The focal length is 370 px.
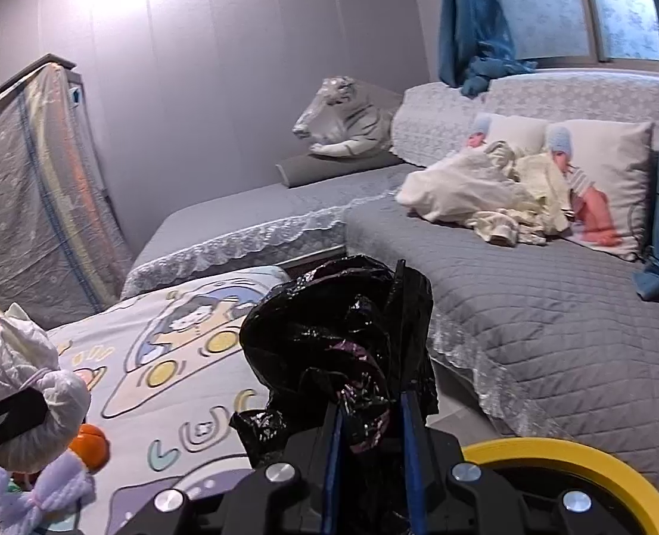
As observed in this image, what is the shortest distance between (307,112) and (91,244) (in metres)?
1.377

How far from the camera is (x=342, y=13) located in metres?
2.016

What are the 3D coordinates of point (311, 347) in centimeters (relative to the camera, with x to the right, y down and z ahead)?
(-0.6, 2.5, 11.3)

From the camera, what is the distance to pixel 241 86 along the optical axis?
2047 millimetres

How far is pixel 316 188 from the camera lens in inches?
74.06

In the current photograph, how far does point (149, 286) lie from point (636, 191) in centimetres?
164.2

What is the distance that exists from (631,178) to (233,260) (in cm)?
135.2

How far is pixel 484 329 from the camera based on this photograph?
64.2 cm

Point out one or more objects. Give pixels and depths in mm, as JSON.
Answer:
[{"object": "crumpled black plastic bag", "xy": [341, 338], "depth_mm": 113}, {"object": "grey quilted sofa", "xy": [583, 327], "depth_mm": 503}]

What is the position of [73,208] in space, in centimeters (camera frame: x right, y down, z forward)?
(-133.2, -34.0, 154.3)

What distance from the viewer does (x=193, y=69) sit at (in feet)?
6.310

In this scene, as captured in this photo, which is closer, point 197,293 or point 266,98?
point 197,293

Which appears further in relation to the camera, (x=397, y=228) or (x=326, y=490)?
(x=397, y=228)

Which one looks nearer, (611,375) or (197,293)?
(611,375)

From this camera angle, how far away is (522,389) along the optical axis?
1.780ft

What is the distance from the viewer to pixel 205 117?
205.8 cm

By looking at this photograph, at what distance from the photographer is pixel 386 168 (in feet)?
6.773

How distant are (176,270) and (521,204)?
48.32 inches
